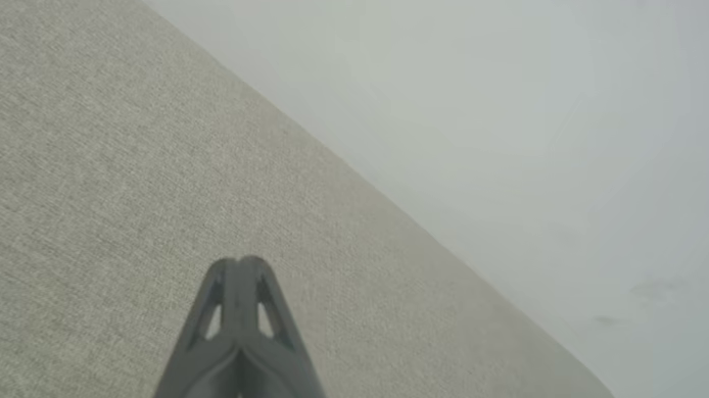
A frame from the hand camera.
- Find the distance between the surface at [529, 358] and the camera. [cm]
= 49.0
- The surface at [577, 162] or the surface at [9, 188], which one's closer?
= surface at [9, 188]
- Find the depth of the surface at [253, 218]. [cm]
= 30.0
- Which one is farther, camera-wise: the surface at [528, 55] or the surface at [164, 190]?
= surface at [528, 55]
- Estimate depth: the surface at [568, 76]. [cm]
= 66.2
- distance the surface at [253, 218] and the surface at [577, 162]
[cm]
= 55.8
